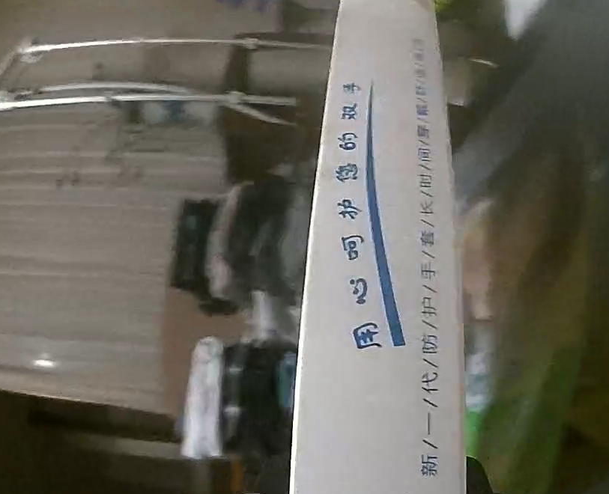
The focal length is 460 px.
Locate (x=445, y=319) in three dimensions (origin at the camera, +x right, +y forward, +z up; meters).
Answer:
(0.023, 0.074, -0.012)

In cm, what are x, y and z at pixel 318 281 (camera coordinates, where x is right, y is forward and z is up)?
(0.2, 8.0, -0.6)

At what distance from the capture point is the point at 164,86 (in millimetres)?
1150

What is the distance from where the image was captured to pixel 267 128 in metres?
1.22

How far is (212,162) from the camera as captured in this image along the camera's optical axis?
1538 millimetres

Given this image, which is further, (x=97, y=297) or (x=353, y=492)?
(x=97, y=297)

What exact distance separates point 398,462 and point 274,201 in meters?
1.01

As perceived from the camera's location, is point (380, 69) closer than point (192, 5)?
Yes

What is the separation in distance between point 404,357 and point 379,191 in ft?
0.10

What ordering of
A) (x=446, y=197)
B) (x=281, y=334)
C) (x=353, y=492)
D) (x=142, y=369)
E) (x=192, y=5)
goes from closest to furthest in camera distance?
(x=353, y=492), (x=446, y=197), (x=281, y=334), (x=142, y=369), (x=192, y=5)

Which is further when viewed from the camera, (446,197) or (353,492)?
(446,197)

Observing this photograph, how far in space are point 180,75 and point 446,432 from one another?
4.497ft

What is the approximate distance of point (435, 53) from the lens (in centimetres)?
10.4

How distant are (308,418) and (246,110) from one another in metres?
1.18

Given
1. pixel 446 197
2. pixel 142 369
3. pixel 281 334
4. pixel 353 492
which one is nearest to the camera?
pixel 353 492

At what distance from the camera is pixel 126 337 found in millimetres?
1418

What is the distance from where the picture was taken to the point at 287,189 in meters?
1.05

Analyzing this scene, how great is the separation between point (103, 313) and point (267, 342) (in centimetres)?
72.5

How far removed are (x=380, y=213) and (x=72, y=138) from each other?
1.72 metres

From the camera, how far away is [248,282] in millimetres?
1068

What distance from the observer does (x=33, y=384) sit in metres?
1.35

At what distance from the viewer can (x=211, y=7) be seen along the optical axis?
1.71 meters

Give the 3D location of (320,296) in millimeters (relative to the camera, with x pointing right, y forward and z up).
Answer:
(3, 79, -8)
